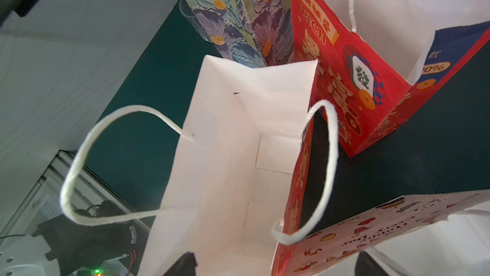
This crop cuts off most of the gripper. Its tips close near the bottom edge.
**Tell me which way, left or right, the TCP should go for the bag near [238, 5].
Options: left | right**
left

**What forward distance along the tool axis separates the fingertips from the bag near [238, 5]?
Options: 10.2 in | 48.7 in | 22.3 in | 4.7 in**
10.2 in

